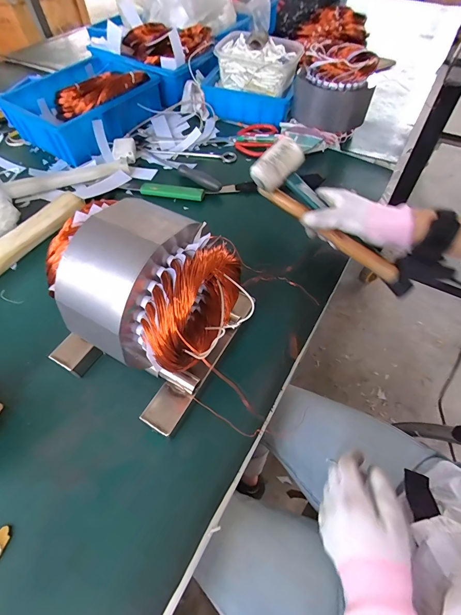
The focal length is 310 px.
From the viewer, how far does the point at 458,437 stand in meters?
0.47

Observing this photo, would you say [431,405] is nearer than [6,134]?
No

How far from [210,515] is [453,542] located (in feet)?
0.79

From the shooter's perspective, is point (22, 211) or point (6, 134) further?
point (6, 134)

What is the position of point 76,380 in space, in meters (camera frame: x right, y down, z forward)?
(-0.186, 0.088, 0.375)

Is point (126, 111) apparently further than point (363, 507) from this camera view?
Yes

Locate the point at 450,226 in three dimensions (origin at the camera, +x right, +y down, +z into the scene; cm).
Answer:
(26.1, -9.7, 36.8)

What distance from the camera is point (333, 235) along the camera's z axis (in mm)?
425

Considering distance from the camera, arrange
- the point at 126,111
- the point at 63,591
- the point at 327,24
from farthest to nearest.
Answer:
the point at 327,24, the point at 126,111, the point at 63,591

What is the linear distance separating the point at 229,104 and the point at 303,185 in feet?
1.14

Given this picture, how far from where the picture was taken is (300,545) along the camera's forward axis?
0.42m

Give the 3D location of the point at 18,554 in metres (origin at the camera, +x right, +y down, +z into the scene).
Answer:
(-0.194, 0.226, 0.284)

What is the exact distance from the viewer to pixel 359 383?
111.7 cm

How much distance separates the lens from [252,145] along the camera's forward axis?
2.083 feet

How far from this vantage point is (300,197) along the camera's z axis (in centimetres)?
45.4

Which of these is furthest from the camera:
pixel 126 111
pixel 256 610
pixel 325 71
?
pixel 126 111

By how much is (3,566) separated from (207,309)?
29.8cm

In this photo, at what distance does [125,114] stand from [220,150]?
0.678ft

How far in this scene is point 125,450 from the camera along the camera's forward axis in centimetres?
33.4

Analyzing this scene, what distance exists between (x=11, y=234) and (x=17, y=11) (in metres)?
2.04

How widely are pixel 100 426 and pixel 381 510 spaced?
0.985 ft

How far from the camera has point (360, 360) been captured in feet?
3.77

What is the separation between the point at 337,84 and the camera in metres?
0.55
